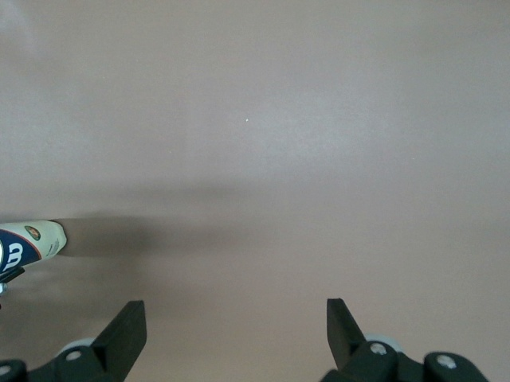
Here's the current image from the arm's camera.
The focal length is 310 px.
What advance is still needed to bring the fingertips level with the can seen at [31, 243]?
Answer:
That'd be 29.8 cm.
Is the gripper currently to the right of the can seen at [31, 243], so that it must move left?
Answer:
Yes
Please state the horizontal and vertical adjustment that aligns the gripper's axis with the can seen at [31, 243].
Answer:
Go 32.8 cm to the left and 5.2 cm down.
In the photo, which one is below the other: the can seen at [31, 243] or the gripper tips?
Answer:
In the photo, the gripper tips are below the can seen at [31, 243].
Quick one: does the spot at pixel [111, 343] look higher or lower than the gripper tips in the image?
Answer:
The spot at pixel [111, 343] is lower in the image.
